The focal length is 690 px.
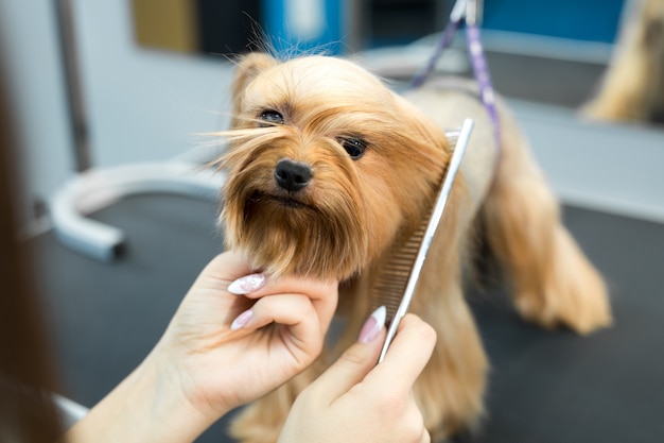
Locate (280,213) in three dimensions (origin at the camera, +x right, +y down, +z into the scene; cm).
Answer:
(-4, -1, 58)

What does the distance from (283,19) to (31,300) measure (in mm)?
1803

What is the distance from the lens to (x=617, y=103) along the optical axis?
61.5 inches

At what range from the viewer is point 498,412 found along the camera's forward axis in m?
0.87

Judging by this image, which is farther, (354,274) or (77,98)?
(77,98)

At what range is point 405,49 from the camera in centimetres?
195

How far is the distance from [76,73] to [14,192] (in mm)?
1673

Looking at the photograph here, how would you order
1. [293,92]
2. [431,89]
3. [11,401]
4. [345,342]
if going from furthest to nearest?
[431,89] → [345,342] → [293,92] → [11,401]

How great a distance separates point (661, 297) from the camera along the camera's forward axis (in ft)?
3.96

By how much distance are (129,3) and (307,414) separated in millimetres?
1879

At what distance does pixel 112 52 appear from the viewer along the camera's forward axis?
2.27 metres

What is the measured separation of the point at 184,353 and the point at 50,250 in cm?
65

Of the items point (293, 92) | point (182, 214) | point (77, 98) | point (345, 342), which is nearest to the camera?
point (293, 92)

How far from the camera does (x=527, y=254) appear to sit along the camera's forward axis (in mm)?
1082

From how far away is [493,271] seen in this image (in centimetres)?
107

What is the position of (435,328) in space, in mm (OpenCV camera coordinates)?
(116, 120, 776)

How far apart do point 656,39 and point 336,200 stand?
1.15 m

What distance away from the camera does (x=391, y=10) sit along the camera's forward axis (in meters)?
1.97

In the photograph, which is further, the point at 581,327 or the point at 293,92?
the point at 581,327

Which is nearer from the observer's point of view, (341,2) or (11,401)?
(11,401)

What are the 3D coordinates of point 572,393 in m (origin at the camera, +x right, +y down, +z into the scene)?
(0.32, 0.23, 0.94)

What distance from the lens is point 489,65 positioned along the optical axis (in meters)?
1.87

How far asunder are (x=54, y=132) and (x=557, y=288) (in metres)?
1.64
